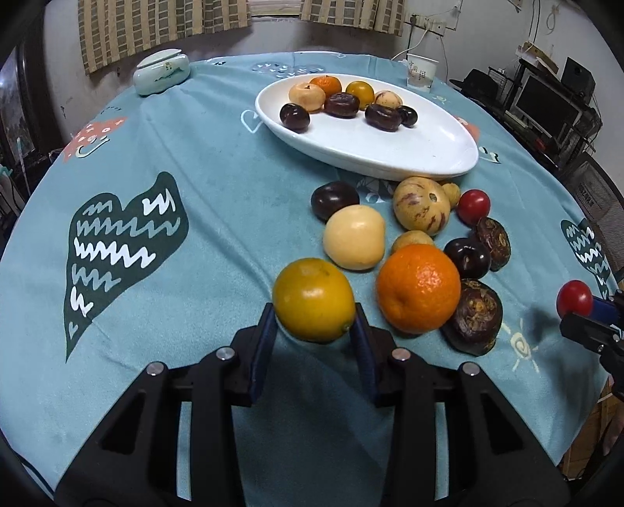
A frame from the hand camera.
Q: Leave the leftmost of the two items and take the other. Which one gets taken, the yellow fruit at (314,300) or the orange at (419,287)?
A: The orange
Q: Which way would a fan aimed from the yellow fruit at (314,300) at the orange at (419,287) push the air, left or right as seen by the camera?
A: Right
